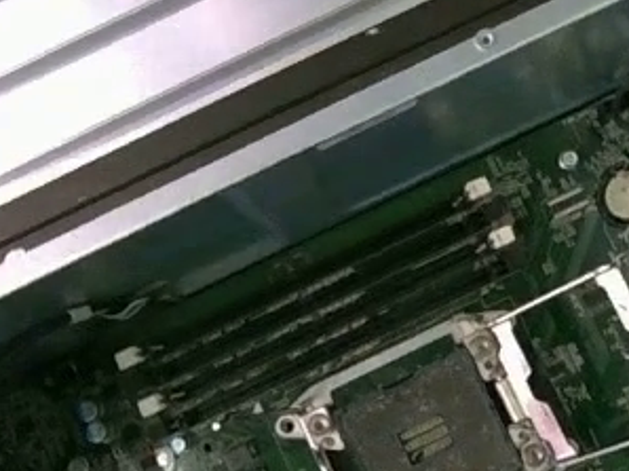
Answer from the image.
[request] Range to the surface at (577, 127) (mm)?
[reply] 329 millimeters
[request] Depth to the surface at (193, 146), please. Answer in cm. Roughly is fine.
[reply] 19 centimeters
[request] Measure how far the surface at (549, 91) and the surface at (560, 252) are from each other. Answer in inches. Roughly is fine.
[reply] 3 inches
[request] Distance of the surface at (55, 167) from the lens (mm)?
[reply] 377 millimeters
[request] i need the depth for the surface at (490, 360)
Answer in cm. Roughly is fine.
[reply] 32 centimeters
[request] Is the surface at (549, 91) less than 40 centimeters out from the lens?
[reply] Yes
